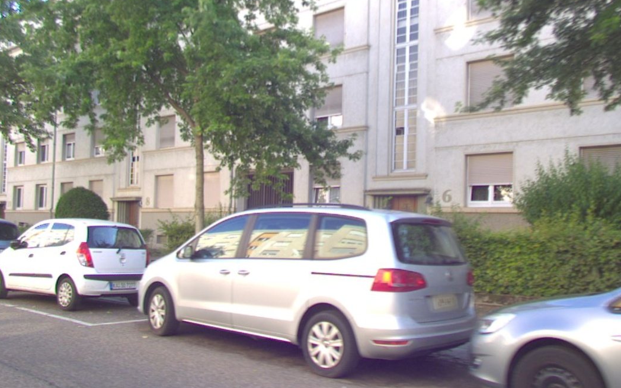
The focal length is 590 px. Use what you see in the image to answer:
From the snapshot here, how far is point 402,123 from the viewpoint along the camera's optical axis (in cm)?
2335

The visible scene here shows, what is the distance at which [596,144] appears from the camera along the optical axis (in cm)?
1667

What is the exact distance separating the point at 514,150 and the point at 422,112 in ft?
12.2

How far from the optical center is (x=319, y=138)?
1593 centimetres

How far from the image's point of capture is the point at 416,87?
21.3m

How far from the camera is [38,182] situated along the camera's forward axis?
39737 millimetres

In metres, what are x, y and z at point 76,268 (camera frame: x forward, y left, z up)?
(9.64, 3.81, -1.18)

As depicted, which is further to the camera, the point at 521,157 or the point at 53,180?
the point at 53,180

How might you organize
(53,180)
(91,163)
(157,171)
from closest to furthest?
(157,171), (91,163), (53,180)

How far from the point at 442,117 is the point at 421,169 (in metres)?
1.89

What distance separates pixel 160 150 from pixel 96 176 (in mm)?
6177

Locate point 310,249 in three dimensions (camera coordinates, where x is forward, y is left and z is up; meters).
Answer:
(6.10, -0.01, -0.56)

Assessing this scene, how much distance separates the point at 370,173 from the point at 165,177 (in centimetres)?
1297

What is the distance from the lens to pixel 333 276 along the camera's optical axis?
5.82 m

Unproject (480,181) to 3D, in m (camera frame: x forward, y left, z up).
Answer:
(19.08, -5.49, 0.40)

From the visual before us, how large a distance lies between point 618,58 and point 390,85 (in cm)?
1225

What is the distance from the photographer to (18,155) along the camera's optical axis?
4257 centimetres

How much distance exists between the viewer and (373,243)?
560 cm

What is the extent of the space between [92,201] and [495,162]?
53.9ft

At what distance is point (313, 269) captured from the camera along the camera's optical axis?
5971 mm

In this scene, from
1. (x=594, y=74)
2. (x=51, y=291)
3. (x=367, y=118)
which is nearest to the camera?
(x=594, y=74)

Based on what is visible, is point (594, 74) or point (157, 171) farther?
point (157, 171)

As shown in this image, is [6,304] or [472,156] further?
[472,156]
